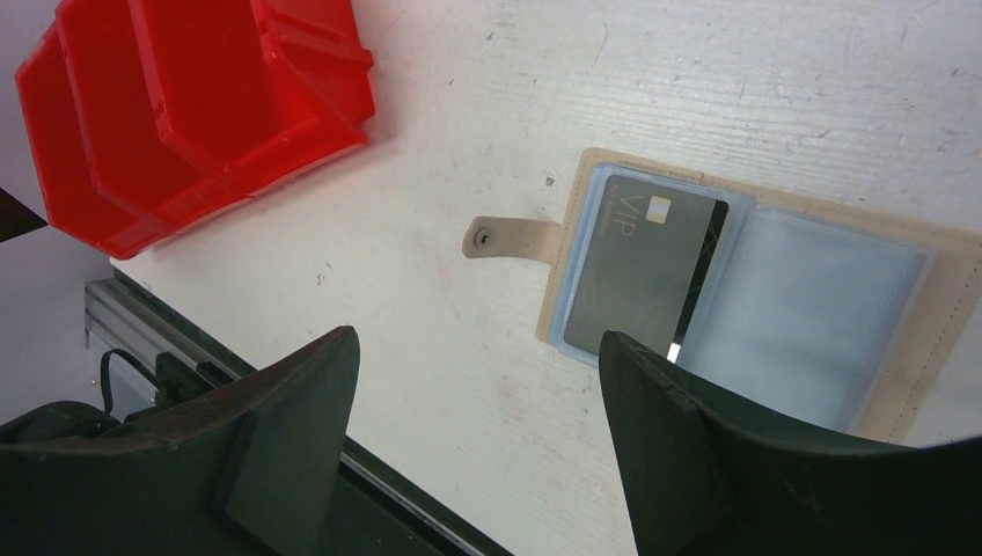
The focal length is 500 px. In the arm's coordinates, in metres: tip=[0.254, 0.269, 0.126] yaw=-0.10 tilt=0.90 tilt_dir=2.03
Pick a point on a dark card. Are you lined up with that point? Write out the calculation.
Dark card: pixel (659, 222)
Spot straight below the gripper: (608, 288)
Gap right in the picture ≈ 0.023 m
Gap up in the picture ≈ 0.031 m
Picture right, in the arm's axes = (cos(yaw), sin(yaw)) = (cos(-0.10), sin(-0.10)) = (0.995, -0.100)
Picture up, in the arm's axes = (-sin(yaw), cos(yaw)) = (0.100, 0.995)
Move = gap right × picture right + gap up × picture up = 0.023 × (0.995, -0.100) + 0.031 × (0.100, 0.995) = (0.026, 0.029) m
Target = tip + move = (0.254, 0.269) + (0.026, 0.029) = (0.280, 0.298) m
Distance to move = √(0.026² + 0.029²) = 0.039 m
Lined up (within 0.02 m)? 0.039 ≥ 0.02, so no
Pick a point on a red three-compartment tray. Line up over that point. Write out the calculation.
Red three-compartment tray: pixel (192, 97)
Spot straight below the gripper: (608, 288)
Gap right in the picture ≈ -0.266 m
Gap up in the picture ≈ 0.109 m
Picture right, in the arm's axes = (cos(yaw), sin(yaw)) = (cos(-0.10), sin(-0.10)) = (0.995, -0.100)
Picture up, in the arm's axes = (-sin(yaw), cos(yaw)) = (0.100, 0.995)
Move = gap right × picture right + gap up × picture up = -0.266 × (0.995, -0.100) + 0.109 × (0.100, 0.995) = (-0.254, 0.135) m
Target = tip + move = (0.254, 0.269) + (-0.254, 0.135) = (0.000, 0.404) m
Distance to move = √((-0.254)² + 0.135²) = 0.288 m
Lined up to begin with (within 0.02 m)? 0.288 ≥ 0.02, so no
